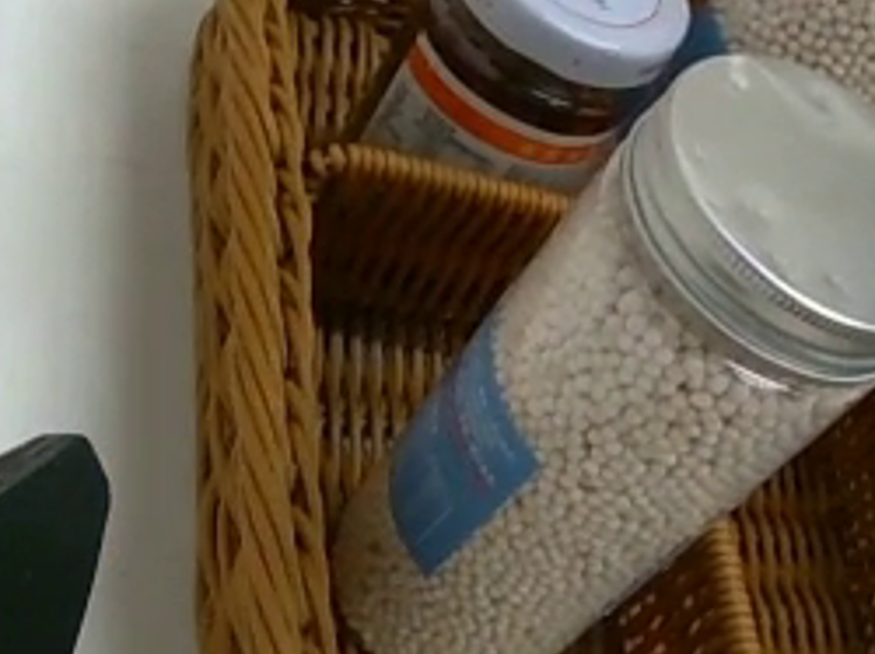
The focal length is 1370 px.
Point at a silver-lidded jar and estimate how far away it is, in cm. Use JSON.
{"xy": [754, 264], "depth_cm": 20.1}
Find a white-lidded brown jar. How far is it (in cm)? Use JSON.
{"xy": [558, 8], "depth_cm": 31.0}
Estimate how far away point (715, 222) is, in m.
0.20
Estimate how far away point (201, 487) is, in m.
0.31
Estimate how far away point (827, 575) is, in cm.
38.0
